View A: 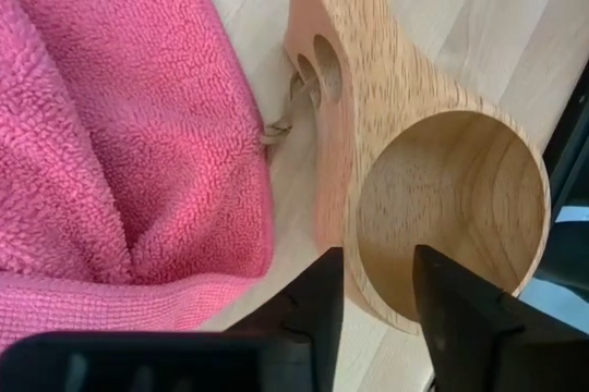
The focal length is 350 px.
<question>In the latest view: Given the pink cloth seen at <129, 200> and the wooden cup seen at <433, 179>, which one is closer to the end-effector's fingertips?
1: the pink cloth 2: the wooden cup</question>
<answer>2</answer>
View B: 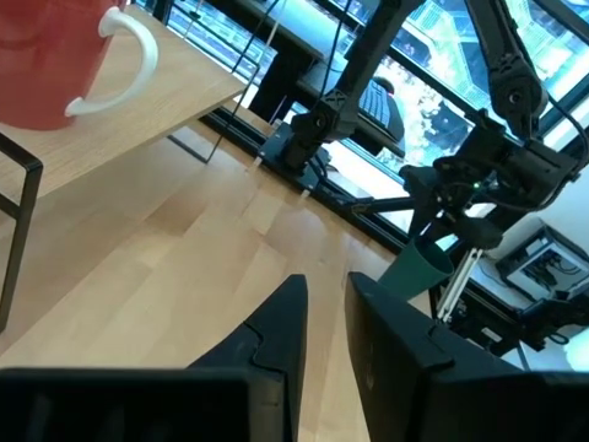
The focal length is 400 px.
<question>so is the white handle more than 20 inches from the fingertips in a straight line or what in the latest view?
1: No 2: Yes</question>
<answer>1</answer>
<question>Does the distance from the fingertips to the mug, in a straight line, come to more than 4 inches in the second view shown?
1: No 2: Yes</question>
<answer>2</answer>
